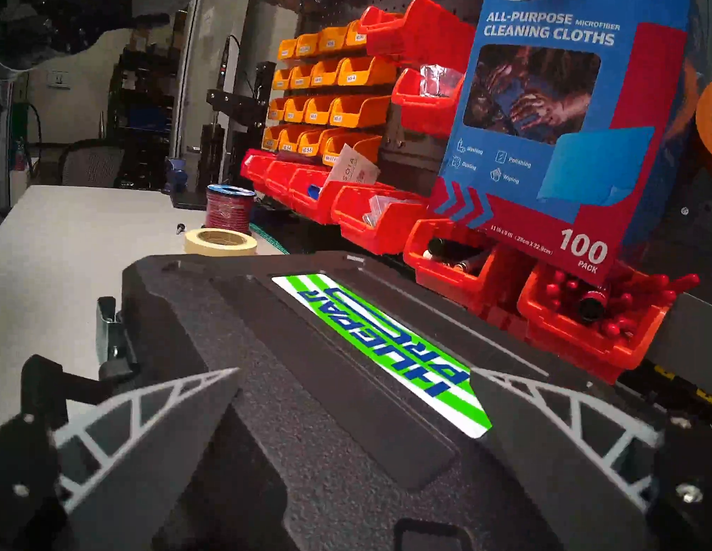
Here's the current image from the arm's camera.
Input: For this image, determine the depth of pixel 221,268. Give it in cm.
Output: 20.2 cm
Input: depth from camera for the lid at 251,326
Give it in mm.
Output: 152 mm
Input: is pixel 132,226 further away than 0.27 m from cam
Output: yes
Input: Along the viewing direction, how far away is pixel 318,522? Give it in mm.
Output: 75 mm
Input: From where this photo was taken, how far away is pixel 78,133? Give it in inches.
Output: 147.3 in
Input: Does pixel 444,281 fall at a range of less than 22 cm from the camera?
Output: no
